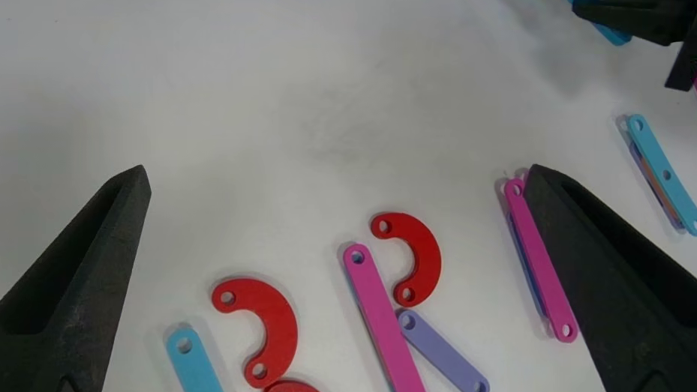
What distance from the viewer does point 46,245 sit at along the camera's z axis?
11.00 inches

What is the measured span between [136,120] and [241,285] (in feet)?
0.43

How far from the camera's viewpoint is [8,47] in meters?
0.30

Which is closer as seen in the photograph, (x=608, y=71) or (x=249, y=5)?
(x=249, y=5)

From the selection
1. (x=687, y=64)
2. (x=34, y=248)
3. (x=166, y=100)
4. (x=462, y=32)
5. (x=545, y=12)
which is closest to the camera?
(x=34, y=248)

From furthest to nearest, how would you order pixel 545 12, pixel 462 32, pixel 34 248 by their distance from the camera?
1. pixel 545 12
2. pixel 462 32
3. pixel 34 248

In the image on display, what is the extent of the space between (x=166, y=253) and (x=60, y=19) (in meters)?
0.18

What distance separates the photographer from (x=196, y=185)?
31.8 cm

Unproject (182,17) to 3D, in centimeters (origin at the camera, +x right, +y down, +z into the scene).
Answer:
(-12.1, -12.9, 34.1)

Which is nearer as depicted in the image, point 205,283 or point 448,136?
point 205,283

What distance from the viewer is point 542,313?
0.39 metres

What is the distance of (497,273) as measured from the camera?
1.255 feet

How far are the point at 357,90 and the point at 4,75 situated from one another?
24.3 centimetres

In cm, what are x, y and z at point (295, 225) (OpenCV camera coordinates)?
(-3.8, 2.1, 33.5)

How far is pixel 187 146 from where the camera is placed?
32.2cm

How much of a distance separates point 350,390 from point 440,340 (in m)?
0.07

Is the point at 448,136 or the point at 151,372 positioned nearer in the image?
the point at 151,372

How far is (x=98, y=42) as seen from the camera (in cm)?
31.6

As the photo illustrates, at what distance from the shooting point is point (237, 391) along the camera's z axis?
300mm

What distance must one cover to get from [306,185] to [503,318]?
7.09 inches

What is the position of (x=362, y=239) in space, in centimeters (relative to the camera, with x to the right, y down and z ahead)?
(0.9, 3.1, 35.0)

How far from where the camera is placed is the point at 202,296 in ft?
1.00

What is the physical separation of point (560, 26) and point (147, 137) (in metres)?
0.38
